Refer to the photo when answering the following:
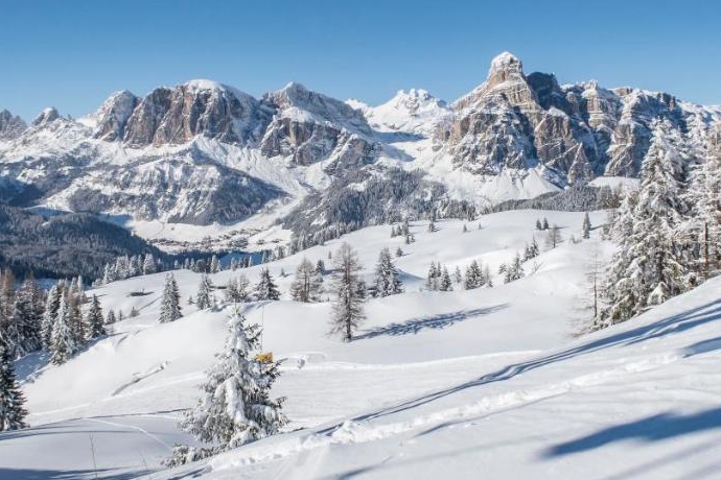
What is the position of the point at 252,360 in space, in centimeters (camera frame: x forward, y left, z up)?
(1834, 350, -384)

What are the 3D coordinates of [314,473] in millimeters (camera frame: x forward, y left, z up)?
(5274, 428, -2131)

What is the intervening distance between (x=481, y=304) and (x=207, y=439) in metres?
38.7

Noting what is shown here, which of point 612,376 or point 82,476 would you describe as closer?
point 612,376

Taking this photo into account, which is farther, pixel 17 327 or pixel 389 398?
pixel 17 327

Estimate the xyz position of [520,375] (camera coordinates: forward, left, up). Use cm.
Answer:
(908, -258, -214)

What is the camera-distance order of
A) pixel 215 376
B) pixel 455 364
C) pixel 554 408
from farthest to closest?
pixel 455 364
pixel 215 376
pixel 554 408

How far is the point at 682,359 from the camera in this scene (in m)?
6.52

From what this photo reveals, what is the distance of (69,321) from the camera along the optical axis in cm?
5602

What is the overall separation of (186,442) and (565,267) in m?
45.8

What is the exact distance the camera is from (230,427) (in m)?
17.6

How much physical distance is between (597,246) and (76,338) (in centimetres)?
5165

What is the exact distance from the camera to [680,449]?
4021 mm

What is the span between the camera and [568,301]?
50967mm

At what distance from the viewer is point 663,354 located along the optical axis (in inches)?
281

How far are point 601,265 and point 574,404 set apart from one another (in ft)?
102

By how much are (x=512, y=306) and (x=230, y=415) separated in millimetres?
38948

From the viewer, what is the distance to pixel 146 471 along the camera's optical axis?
14.5 meters

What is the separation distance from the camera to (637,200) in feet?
79.7

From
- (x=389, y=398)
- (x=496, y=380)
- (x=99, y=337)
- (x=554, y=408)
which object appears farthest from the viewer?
(x=99, y=337)

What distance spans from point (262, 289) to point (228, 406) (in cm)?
5407

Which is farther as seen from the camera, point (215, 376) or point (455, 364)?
point (455, 364)

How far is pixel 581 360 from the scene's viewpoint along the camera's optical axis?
8.64m
